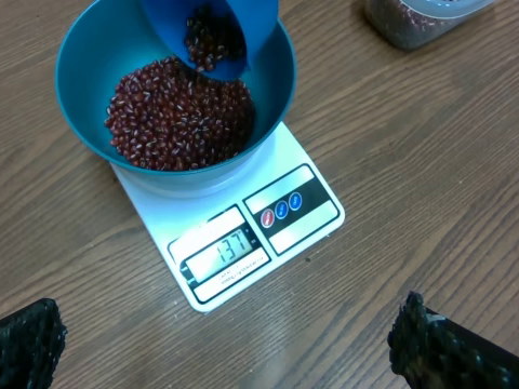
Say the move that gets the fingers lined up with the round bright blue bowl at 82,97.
Left 114 mm, up 23 mm.

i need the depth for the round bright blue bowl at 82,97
262 mm.

